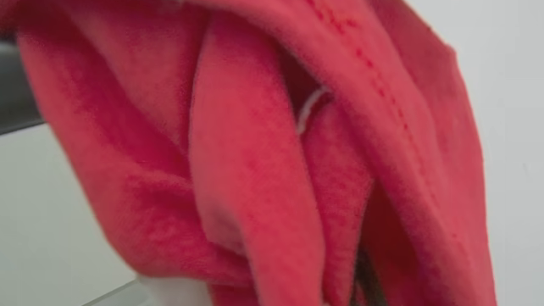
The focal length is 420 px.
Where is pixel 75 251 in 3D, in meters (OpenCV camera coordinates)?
(-0.341, 0.174, 0.764)

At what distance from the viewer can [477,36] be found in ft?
1.931

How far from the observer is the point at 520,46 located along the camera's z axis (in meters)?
0.545

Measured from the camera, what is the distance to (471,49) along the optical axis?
0.599 m

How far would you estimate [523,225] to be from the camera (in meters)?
0.586

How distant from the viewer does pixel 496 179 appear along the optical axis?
60.3 centimetres

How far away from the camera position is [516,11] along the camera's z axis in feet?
1.773

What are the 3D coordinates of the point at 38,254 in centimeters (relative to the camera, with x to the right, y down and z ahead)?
(-38.4, 17.0, 72.7)

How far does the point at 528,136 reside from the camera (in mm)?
557

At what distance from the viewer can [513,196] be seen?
23.16 inches

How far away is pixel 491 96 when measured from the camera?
23.19 inches
